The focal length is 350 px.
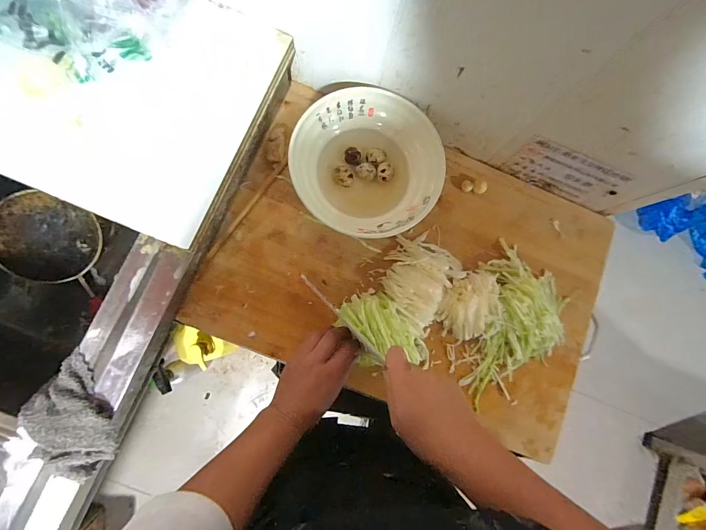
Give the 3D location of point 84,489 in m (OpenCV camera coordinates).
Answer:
(-0.301, 0.252, 0.390)

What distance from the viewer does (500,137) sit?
0.476 metres

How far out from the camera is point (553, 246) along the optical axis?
54.0cm

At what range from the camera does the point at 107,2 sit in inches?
13.98

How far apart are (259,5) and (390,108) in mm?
209

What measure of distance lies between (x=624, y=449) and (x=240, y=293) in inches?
60.76

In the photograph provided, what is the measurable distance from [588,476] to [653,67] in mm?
1613

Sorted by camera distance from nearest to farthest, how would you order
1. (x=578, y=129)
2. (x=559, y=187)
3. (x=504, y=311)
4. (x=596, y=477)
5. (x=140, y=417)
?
(x=578, y=129) → (x=504, y=311) → (x=559, y=187) → (x=140, y=417) → (x=596, y=477)

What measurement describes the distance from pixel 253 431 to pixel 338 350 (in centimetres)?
12.5

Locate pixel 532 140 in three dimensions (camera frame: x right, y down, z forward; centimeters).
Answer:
(23.8, -16.6, 46.1)

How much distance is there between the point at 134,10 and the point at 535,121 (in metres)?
0.473

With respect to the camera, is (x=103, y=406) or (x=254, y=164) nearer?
(x=103, y=406)

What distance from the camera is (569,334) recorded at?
0.520 meters

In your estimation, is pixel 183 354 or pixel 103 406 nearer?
pixel 103 406

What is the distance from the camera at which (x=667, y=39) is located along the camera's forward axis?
0.952 ft

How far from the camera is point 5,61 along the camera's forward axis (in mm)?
349

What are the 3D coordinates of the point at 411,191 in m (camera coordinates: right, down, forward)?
(0.081, -0.102, 0.481)

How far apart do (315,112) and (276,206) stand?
138mm

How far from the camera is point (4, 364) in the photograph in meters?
0.556

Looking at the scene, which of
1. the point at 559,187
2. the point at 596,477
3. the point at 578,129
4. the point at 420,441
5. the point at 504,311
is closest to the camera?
the point at 420,441

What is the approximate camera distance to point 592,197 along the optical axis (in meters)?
0.523

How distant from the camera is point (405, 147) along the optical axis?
0.492 meters

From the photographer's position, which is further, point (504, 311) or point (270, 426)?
point (504, 311)
